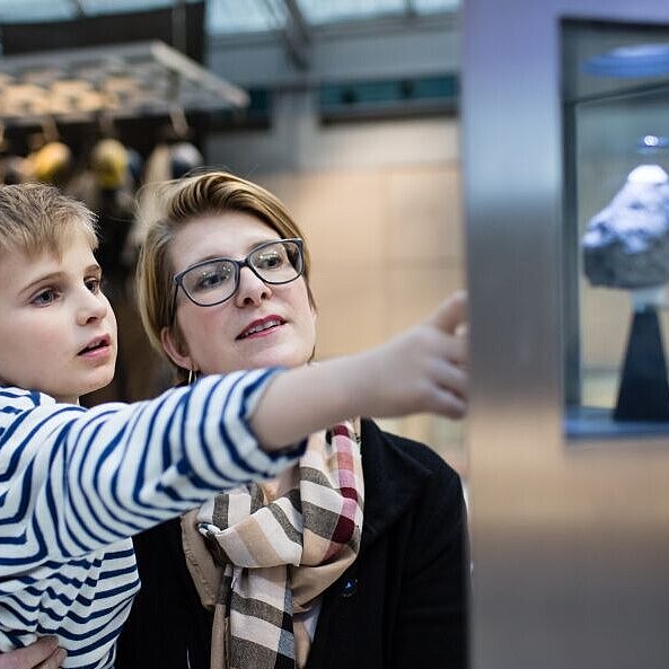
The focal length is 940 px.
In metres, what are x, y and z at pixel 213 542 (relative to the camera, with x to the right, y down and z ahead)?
(-0.15, 0.26, 1.18)

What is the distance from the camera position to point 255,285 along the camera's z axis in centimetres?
121

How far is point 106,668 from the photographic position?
1.07 m

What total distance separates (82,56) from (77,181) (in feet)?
2.67

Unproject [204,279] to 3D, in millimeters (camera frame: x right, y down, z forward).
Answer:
(-172, -73, 1246)

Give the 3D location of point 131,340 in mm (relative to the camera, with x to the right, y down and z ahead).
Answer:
(-983, 27, 4540)

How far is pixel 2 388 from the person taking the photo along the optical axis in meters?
0.90

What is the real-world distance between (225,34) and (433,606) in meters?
6.87

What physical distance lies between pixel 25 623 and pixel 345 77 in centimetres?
671

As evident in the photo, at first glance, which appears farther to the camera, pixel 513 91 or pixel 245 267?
pixel 245 267

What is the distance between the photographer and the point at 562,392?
63cm

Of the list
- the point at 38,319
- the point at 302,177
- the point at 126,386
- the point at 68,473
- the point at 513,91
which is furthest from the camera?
the point at 302,177

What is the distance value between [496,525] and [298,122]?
7021 mm

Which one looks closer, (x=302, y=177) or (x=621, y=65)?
(x=621, y=65)

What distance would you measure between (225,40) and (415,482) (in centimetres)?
680

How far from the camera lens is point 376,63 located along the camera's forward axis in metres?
7.14

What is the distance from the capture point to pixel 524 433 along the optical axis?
621 millimetres

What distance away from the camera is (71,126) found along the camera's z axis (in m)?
5.72

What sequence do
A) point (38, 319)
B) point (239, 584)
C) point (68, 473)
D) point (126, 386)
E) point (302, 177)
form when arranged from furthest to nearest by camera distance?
point (302, 177), point (126, 386), point (239, 584), point (38, 319), point (68, 473)

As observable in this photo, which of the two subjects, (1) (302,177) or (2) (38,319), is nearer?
(2) (38,319)

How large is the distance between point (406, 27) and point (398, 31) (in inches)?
2.5

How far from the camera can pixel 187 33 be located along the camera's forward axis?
543cm

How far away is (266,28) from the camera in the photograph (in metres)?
7.35
